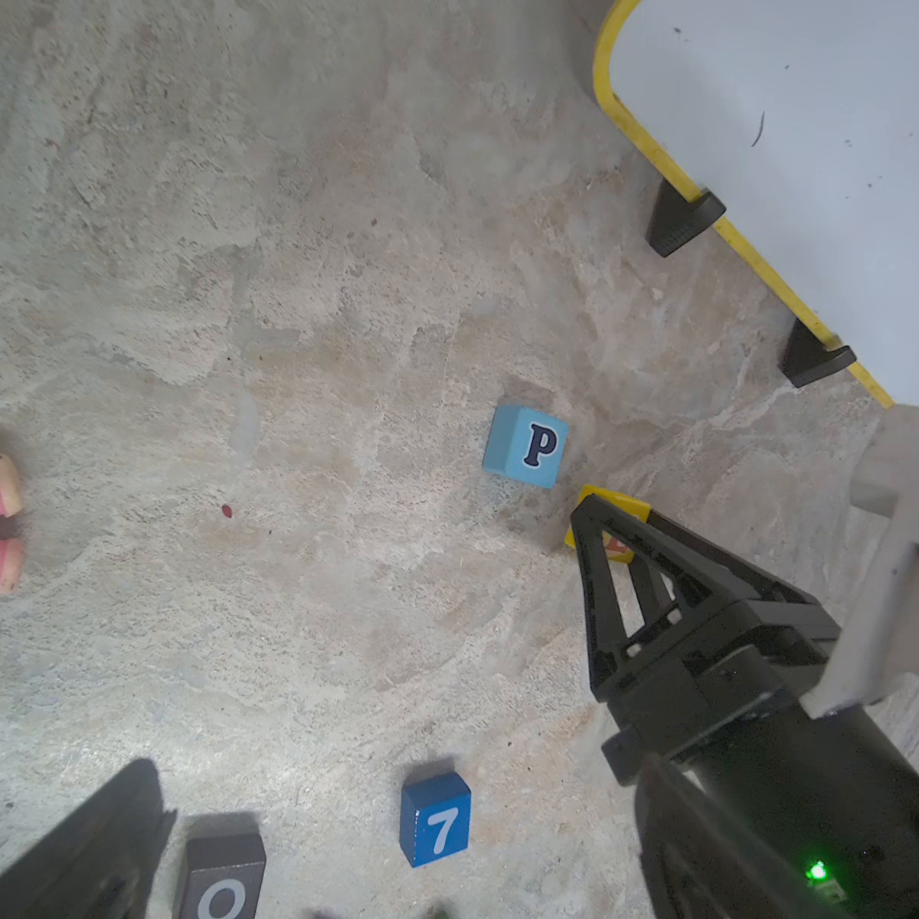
Edge to edge, the block near (436, 799) spans 1.3in.
